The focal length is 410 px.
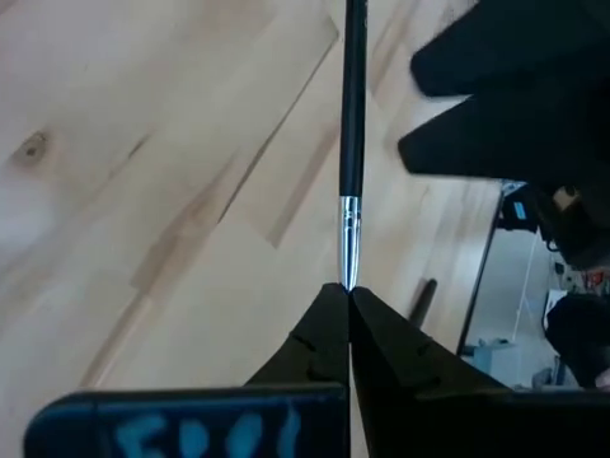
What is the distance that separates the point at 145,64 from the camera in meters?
0.18

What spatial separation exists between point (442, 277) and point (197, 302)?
0.31 metres

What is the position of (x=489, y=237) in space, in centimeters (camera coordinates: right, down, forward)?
(24.8, 1.1, 54.4)

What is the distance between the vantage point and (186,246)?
196 mm

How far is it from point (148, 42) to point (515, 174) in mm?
163

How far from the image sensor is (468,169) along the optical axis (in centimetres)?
10.7

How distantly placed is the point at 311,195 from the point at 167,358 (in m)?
0.13

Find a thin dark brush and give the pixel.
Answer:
(352, 115)

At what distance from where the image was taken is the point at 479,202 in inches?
20.06

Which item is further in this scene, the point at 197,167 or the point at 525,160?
the point at 197,167

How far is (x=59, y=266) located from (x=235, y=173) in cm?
9.7

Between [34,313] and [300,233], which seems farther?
[300,233]

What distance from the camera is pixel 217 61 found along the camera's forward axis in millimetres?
212

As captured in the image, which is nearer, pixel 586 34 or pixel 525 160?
pixel 586 34

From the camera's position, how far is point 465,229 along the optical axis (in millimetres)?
481

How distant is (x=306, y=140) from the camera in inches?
10.41

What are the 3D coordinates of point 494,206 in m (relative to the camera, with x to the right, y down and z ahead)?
(0.261, -0.030, 0.558)

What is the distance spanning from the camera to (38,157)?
15.1cm
